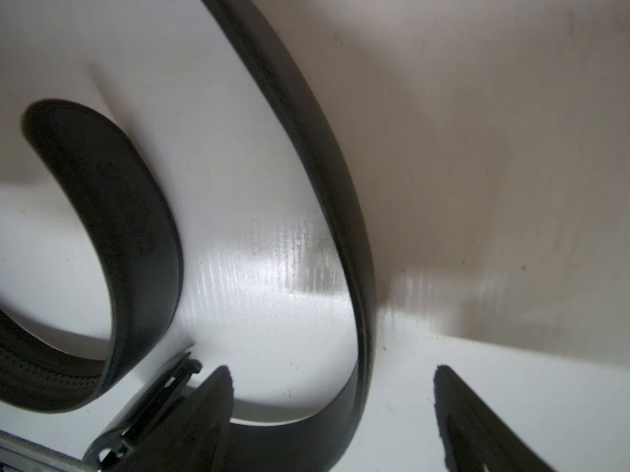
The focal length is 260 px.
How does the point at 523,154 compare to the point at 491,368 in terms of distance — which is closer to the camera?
the point at 523,154

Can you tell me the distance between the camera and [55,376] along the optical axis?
17.4cm

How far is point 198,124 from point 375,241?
8.4cm

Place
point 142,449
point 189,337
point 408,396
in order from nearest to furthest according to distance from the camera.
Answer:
point 142,449 → point 408,396 → point 189,337

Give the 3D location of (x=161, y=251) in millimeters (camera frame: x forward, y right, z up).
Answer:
(122, -68, -7)

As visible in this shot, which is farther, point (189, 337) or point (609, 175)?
point (189, 337)

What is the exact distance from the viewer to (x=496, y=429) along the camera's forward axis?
0.212 ft

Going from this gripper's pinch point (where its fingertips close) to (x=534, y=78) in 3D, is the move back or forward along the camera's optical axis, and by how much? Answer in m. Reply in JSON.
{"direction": "back", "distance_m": 0.018}

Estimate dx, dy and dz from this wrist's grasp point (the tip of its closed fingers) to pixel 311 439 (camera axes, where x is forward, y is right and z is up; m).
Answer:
(0.046, -0.007, -0.051)

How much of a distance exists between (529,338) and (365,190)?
87mm

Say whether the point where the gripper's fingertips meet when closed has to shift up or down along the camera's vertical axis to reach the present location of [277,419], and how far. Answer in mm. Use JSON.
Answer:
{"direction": "down", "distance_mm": 50}

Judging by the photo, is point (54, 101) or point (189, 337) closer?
point (54, 101)

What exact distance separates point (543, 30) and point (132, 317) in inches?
6.90

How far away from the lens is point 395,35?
82mm

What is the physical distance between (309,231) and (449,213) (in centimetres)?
5.5

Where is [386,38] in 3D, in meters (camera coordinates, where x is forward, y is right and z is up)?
(0.083, 0.023, 0.059)

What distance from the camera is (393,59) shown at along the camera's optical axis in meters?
0.084

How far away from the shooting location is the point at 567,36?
0.072 m

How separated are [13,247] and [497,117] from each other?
0.828 feet

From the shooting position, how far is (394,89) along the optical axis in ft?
0.286

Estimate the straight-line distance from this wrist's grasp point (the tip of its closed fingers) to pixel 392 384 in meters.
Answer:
0.050

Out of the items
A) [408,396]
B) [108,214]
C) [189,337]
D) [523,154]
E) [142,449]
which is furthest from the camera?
[189,337]

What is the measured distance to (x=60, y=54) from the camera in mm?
114

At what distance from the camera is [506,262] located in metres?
0.097

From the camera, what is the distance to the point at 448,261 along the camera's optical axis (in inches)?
4.05

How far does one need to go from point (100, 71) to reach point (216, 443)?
0.457 ft

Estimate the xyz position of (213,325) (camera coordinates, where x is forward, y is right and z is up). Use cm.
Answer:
(14.6, -5.4, -4.5)
